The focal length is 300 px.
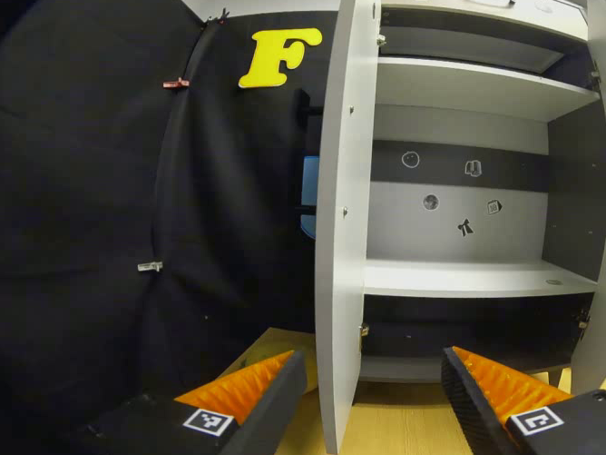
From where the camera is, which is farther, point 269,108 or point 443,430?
point 269,108

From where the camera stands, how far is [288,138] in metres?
0.928

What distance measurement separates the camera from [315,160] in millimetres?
912

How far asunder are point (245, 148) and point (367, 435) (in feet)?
3.207

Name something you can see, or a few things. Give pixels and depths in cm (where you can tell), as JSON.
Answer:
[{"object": "open cabinet", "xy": [466, 186], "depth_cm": 64.8}, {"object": "counter", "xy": [383, 449]}]

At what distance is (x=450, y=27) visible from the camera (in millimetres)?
456

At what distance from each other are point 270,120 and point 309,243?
19.36 inches

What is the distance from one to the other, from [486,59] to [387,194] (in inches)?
20.88

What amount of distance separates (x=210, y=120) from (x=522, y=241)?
109.7 cm

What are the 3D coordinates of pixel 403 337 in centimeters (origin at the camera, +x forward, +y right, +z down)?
(60.1, 21.9, 29.4)

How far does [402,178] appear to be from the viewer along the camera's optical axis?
2.271ft

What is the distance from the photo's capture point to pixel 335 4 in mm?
870

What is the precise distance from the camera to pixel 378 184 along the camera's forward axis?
0.710 m

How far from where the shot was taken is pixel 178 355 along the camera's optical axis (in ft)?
3.275

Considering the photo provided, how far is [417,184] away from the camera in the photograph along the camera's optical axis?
0.683 metres

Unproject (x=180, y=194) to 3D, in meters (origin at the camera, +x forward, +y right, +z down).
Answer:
(0.964, -0.439, -0.123)

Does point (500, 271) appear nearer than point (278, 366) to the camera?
No

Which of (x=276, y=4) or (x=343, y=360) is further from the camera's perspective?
(x=276, y=4)
